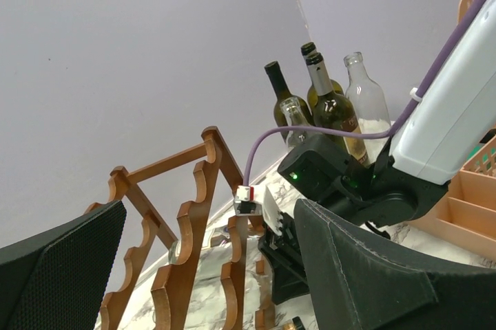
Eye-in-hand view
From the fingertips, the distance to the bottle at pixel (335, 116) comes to 442mm.
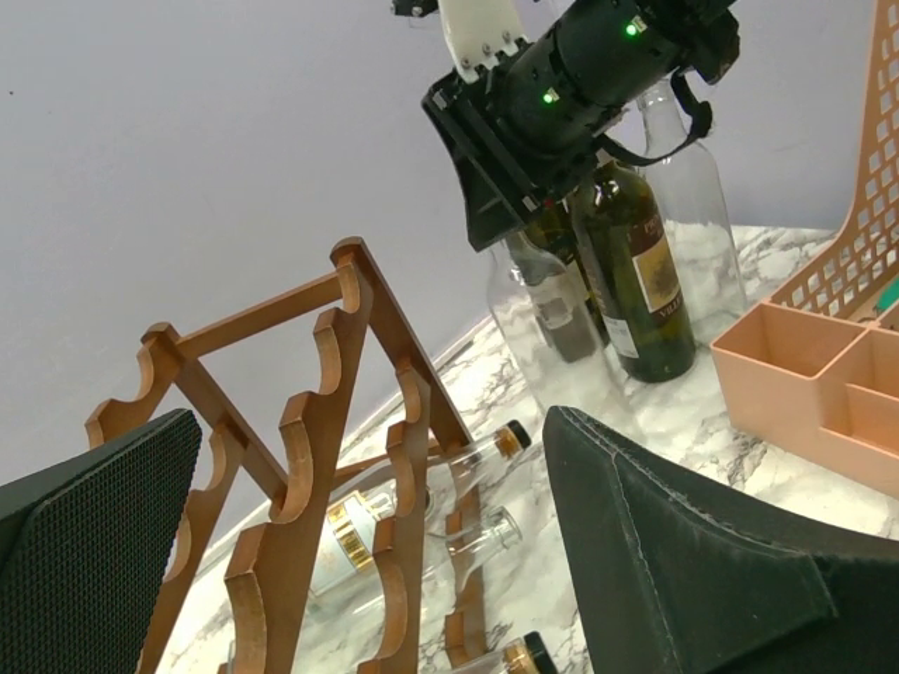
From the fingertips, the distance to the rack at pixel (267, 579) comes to 139mm.
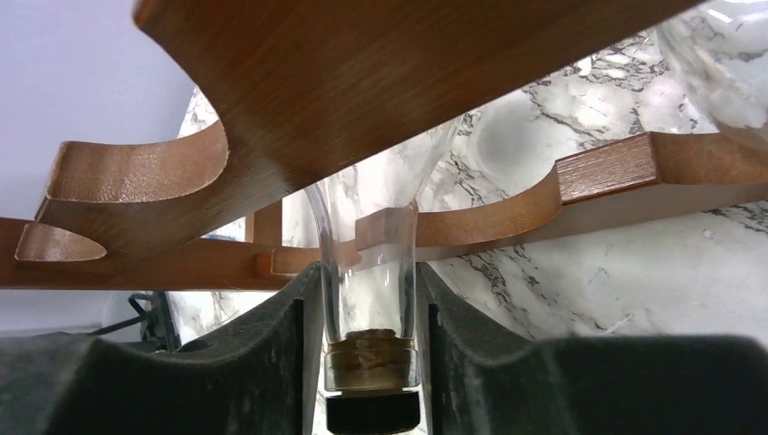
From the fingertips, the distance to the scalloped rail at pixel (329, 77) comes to 107mm.
